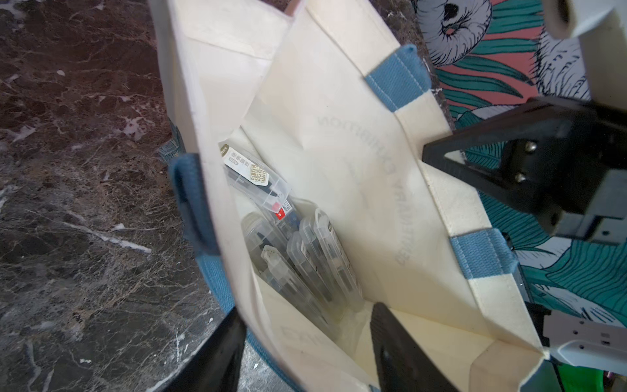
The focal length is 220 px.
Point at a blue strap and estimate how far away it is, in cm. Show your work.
Position in the image: (486, 257)
Edge pixels: (479, 230), (490, 276)
Size in pixels = sqrt((490 - 479)**2 + (276 - 230)**2) = 47 px
Actual size ~ 3.9 cm
Depth = focal length * actual size / size in pixels = 220 * 3.9 / 47 = 18.3 cm
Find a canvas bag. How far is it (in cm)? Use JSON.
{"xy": [281, 83], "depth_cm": 19.7}
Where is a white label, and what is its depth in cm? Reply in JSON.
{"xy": [233, 159], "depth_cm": 25.4}
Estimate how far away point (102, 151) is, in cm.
25.4
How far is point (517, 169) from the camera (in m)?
0.141
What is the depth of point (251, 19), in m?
0.128
